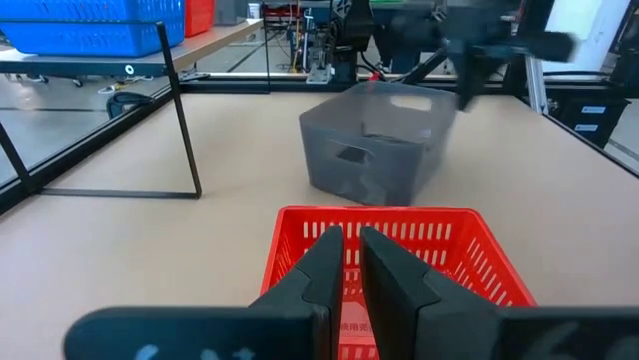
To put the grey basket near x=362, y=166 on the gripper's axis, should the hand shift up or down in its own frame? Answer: Down
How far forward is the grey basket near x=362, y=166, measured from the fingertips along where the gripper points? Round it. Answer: Around 23 centimetres
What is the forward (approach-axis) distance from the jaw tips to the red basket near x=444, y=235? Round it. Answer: Around 13 centimetres
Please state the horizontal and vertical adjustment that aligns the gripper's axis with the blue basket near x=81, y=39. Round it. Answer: Left 27 centimetres and up 8 centimetres
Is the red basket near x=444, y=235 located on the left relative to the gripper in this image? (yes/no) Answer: No
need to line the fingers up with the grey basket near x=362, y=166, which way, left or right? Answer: Right
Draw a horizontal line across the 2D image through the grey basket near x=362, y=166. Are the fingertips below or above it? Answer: Below
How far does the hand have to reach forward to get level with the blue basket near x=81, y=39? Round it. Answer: Around 27 centimetres
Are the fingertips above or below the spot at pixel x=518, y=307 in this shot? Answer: Above
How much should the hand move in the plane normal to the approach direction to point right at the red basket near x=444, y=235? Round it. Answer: Right 9 centimetres and down 7 centimetres
